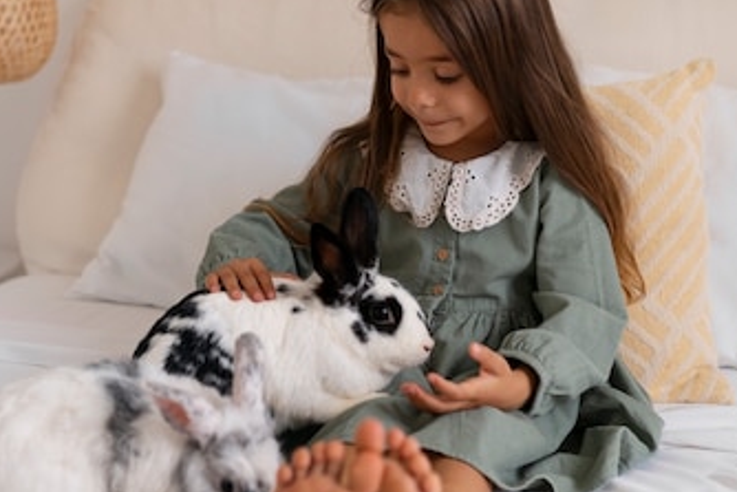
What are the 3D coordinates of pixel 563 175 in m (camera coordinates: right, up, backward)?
(0.22, 0.08, -1.36)

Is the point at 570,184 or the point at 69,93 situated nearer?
the point at 570,184

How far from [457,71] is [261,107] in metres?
0.48

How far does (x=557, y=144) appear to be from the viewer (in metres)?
1.35

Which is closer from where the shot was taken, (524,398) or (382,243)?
(524,398)

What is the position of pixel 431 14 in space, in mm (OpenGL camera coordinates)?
(66, 242, -1262)

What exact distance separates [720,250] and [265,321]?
0.65 m

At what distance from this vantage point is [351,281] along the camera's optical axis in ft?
4.00

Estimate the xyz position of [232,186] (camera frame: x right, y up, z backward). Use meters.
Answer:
(-0.19, 0.08, -1.66)

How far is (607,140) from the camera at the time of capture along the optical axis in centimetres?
144

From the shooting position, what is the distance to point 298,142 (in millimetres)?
1665

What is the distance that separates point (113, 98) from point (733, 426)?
3.41 ft

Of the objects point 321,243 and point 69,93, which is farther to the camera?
point 69,93

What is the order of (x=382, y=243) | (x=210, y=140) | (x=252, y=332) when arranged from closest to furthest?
(x=252, y=332)
(x=382, y=243)
(x=210, y=140)

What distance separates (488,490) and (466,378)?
17cm

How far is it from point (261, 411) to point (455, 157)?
18.2 inches

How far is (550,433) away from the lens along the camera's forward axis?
1.25 metres

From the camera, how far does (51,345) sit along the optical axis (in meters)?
1.50

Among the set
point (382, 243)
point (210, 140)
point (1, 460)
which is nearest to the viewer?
point (1, 460)

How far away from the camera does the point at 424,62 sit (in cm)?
129

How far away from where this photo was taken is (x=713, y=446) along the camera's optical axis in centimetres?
131

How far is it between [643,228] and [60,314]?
78cm

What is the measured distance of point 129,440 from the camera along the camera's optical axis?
1009mm
